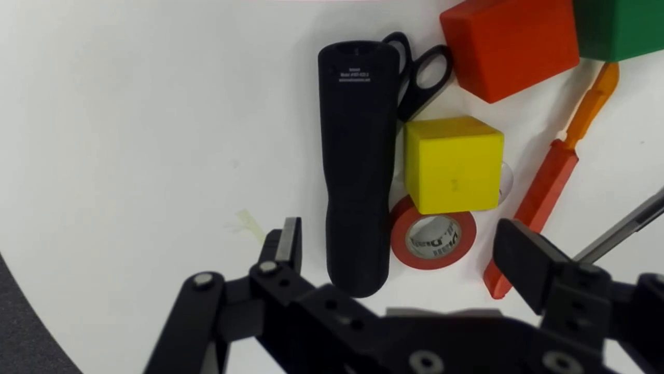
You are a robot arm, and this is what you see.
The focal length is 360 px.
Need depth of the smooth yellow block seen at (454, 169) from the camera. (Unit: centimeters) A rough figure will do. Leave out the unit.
21

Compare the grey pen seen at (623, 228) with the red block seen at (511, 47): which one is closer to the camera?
red block

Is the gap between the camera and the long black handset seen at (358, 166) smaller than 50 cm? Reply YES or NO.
YES

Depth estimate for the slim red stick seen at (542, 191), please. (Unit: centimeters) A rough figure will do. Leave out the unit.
26

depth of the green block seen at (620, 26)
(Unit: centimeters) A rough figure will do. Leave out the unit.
18

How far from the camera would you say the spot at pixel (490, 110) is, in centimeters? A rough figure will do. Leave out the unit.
25

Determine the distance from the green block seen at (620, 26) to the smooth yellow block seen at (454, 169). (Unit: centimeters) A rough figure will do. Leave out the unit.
11

